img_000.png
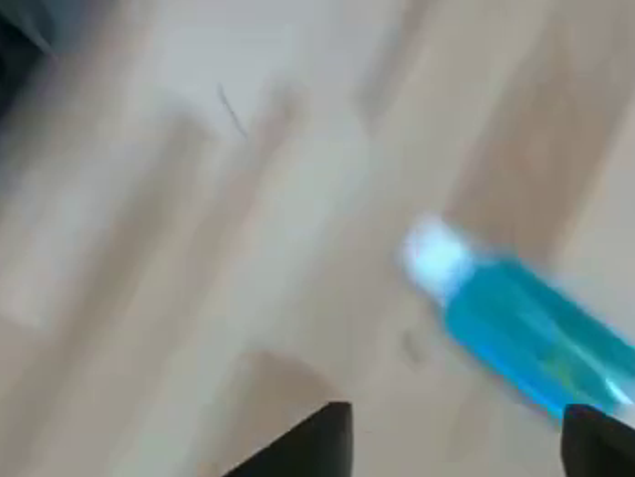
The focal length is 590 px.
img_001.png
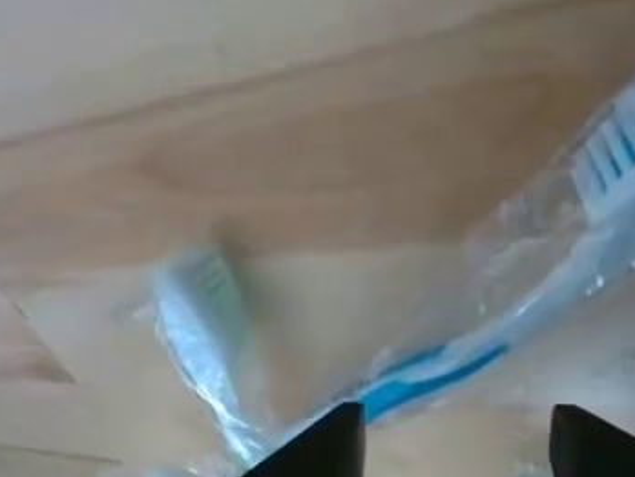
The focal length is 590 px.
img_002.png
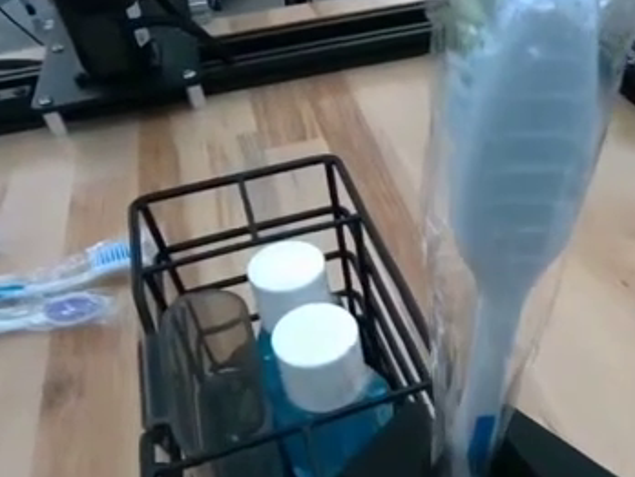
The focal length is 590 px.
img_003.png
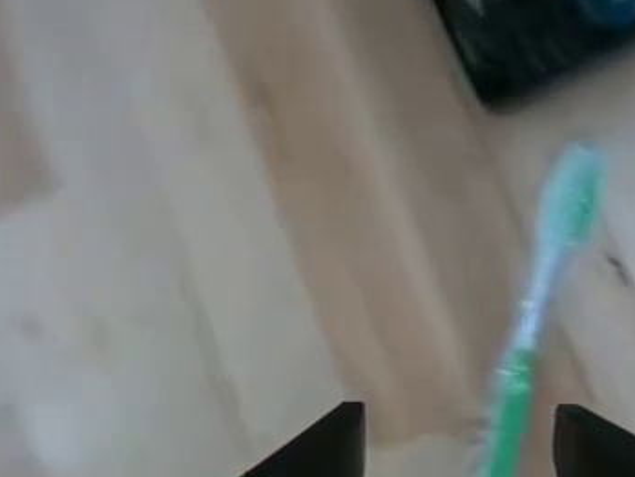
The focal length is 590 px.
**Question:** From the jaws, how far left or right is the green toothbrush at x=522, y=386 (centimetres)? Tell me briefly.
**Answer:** Best guess: 3 cm to the right.

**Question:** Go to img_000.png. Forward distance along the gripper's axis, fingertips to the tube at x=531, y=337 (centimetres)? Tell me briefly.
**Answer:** Approximately 9 cm.

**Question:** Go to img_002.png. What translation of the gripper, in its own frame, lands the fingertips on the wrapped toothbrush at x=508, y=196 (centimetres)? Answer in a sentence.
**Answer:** It's 0 cm to the right, 5 cm up and 3 cm back.

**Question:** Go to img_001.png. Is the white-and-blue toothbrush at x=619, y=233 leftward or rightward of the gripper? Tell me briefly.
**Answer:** Confirmed: right.

